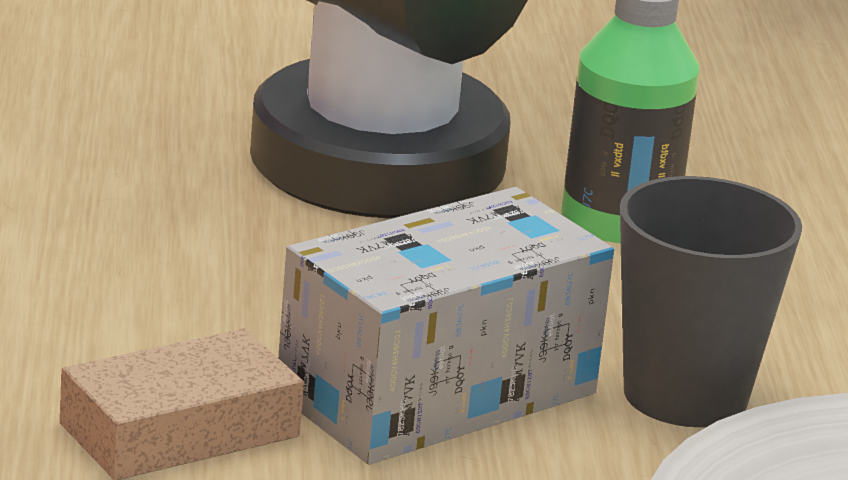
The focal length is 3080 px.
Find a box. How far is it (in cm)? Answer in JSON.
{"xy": [444, 321], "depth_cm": 128.5}
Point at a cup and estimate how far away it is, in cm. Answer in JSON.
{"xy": [700, 297], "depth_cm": 130.7}
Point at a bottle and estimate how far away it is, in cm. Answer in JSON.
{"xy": [628, 112], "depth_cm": 147.0}
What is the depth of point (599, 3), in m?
1.778
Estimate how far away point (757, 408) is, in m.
1.315
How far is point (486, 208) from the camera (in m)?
1.355
